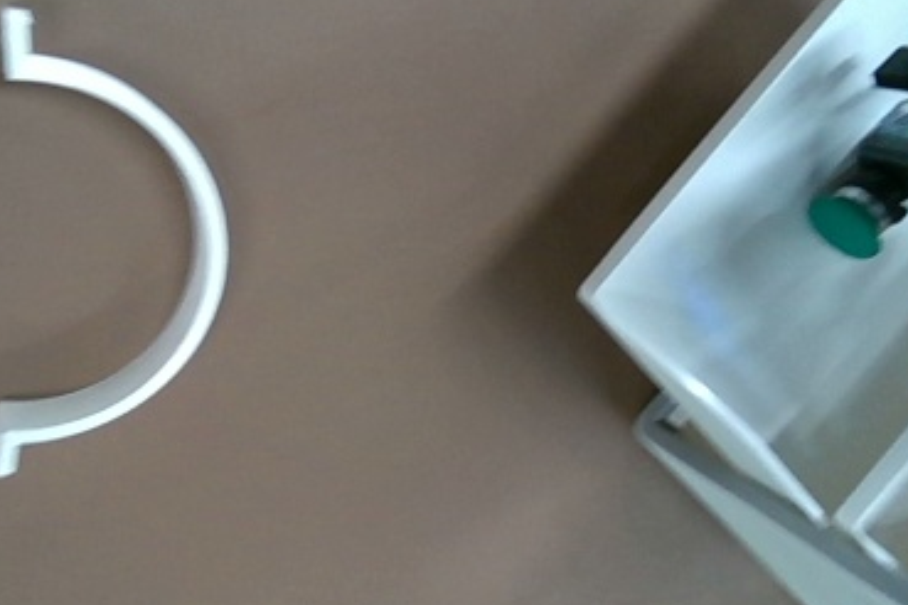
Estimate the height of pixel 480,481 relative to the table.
0.0 in
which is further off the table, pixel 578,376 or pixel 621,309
pixel 621,309
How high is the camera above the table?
16.0 in
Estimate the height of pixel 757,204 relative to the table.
3.3 in
